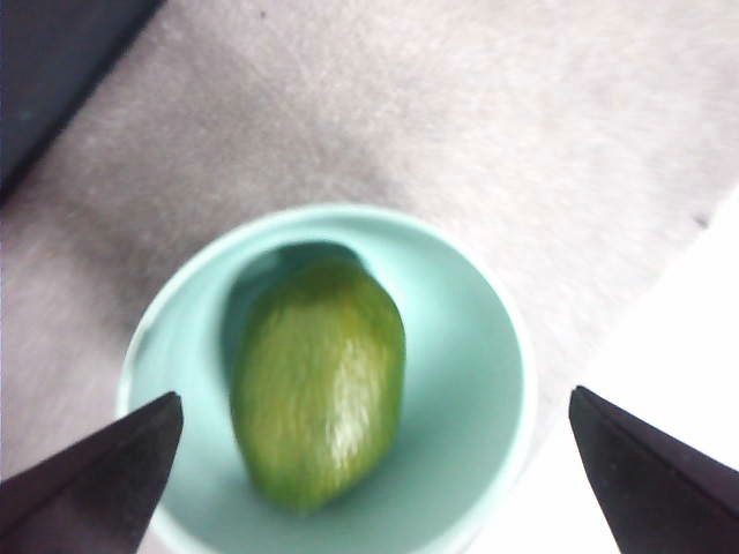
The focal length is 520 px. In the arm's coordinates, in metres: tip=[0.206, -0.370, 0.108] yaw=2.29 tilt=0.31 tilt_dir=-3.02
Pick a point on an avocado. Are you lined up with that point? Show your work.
Avocado: pixel (318, 380)
Where the gripper would land: (360, 362)
Error right in the picture ≈ -0.012 m
Error up in the picture ≈ -0.005 m
Picture right, in the arm's axes = (cos(yaw), sin(yaw)) = (cos(2.29), sin(2.29)) = (-0.659, 0.752)
Picture up, in the arm's axes = (-sin(yaw), cos(yaw)) = (-0.752, -0.659)
Move = error right × picture right + error up × picture up = -0.012 × (-0.659, 0.752) + (-0.005) × (-0.752, -0.659) = (0.012, -0.006) m
Target = tip + move = (0.206, -0.370) + (0.012, -0.006) = (0.218, -0.376) m
Length of the move = √(0.012² + (-0.006)²) = 0.013 m
Lined up (within 0.02 m)? 0.013 < 0.02, so yes
